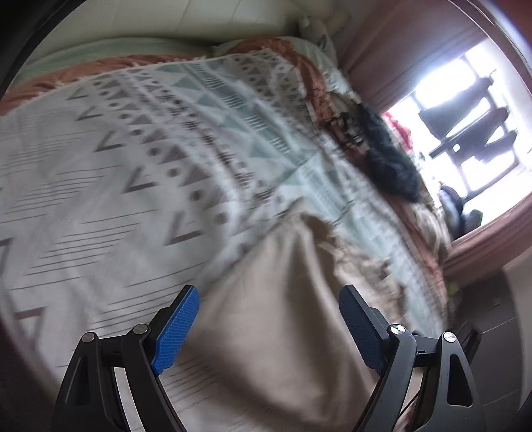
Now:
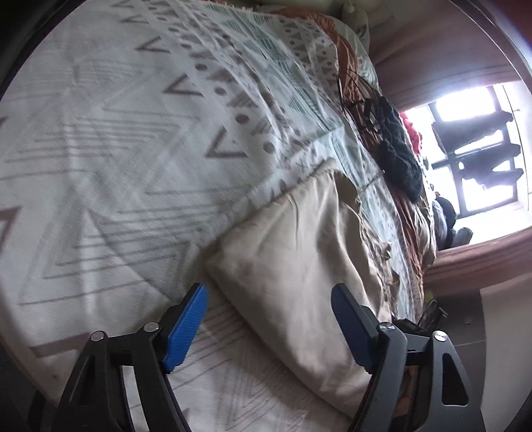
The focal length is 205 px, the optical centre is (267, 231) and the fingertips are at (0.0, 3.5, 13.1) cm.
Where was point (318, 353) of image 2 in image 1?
[293, 391]
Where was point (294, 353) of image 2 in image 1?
[266, 393]
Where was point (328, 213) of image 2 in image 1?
[296, 260]
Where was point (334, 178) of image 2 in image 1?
[302, 220]
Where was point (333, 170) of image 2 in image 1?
[298, 214]
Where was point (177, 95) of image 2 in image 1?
[134, 192]
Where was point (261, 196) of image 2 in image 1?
[216, 268]
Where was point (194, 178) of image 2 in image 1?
[159, 266]
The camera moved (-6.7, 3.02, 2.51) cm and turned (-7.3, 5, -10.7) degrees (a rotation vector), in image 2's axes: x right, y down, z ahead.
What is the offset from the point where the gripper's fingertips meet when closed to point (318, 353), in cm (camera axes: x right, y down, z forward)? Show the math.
In image 1: (293, 391)
Lens distortion: too large to triangulate
Estimated depth ≈ 17.4 cm
Right of the camera ≈ 5.1 cm
Down from the camera ≈ 12.2 cm
Offset = (right, down, depth) − fingertips = (5.1, 12.2, 17.4) − (0.0, 3.5, 13.1) = (5.1, 8.7, 4.3) cm
Between the fingers? no
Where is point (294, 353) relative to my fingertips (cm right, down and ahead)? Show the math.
In image 1: (266, 393)
Lens distortion: too large to triangulate
Estimated depth ≈ 15.2 cm
Right of the camera ≈ 2.3 cm
Down from the camera ≈ 10.4 cm
Offset = (right, down, depth) − fingertips = (2.3, 10.4, 15.2) − (0.0, 3.5, 13.1) = (2.3, 6.9, 2.1) cm
Between the fingers? no
